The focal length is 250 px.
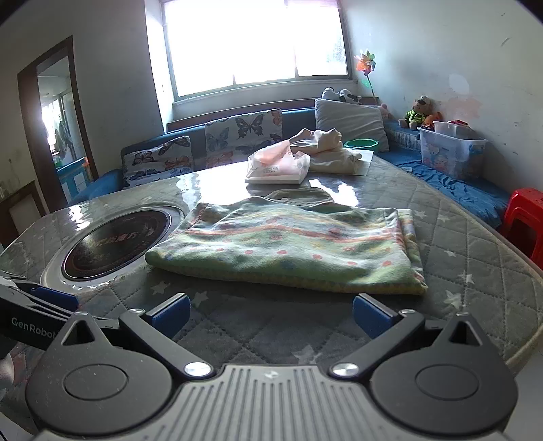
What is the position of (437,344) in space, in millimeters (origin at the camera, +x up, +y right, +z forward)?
(-34, 51, 59)

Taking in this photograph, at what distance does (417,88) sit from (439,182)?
3.319 ft

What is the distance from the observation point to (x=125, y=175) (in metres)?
1.77

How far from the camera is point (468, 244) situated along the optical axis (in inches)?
9.74

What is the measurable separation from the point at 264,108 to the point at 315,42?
4.013ft

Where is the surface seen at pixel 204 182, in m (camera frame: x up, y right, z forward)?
(0.128, -0.164, 0.590)

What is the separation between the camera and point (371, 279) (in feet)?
0.70

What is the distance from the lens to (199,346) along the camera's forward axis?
19.2 cm

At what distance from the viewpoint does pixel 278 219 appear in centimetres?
30.8

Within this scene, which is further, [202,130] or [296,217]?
[202,130]

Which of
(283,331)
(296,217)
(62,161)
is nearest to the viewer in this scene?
(283,331)

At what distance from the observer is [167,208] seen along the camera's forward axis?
486 millimetres

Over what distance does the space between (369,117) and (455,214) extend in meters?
1.87

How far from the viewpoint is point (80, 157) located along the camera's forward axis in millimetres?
3181

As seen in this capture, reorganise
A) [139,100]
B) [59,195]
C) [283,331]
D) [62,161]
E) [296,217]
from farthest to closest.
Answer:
[62,161], [59,195], [139,100], [296,217], [283,331]

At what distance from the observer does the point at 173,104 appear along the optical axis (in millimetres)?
2293

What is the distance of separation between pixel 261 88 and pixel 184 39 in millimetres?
1152

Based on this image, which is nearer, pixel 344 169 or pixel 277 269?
pixel 277 269

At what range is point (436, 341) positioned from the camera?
0.06 metres

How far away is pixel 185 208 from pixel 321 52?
9.694 feet

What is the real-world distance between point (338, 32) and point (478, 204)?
106.29 inches

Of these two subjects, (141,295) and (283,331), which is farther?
(141,295)

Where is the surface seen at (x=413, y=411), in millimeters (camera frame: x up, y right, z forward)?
(-37, 29, 36)
